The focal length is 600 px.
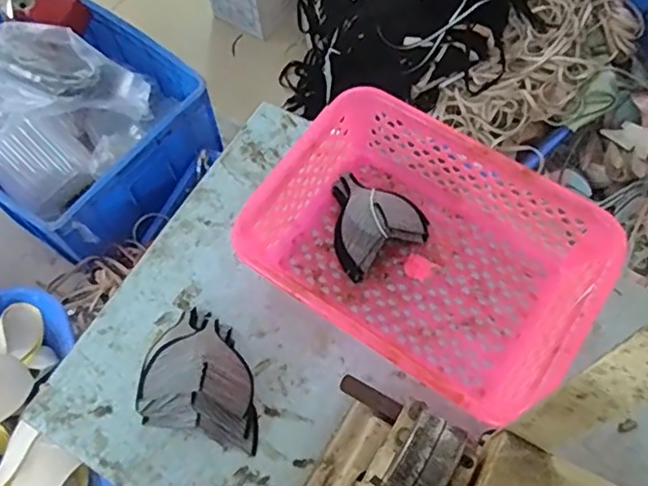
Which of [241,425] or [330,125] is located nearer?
[241,425]

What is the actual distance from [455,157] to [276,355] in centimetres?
32.0

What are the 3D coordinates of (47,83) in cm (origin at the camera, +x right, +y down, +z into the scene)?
(-59.6, -34.4, 128.5)

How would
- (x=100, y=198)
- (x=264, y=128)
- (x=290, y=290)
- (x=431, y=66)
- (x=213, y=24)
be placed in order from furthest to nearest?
(x=213, y=24) → (x=431, y=66) → (x=100, y=198) → (x=264, y=128) → (x=290, y=290)

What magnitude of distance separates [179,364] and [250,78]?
61.53 inches

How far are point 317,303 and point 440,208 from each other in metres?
0.242

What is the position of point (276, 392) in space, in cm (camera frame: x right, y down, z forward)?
(-5.3, 16.7, 66.8)

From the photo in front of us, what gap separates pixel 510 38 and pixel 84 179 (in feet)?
3.750

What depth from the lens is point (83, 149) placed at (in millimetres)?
1396

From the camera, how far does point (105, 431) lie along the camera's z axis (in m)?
0.653

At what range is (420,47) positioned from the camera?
1.485 meters

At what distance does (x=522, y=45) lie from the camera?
1604 millimetres

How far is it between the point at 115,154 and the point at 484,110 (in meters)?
0.928

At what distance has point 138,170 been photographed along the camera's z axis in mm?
1345

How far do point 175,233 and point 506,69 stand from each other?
1149mm

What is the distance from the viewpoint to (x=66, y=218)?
4.127 feet

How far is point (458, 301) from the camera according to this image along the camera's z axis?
27.81 inches

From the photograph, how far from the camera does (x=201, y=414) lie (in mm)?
630

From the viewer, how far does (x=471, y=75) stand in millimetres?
1547

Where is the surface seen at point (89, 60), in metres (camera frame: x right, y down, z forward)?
(-0.523, -0.406, 1.328)

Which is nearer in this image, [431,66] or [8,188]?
[8,188]

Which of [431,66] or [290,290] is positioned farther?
[431,66]

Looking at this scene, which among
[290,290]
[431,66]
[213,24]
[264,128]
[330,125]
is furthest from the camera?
[213,24]
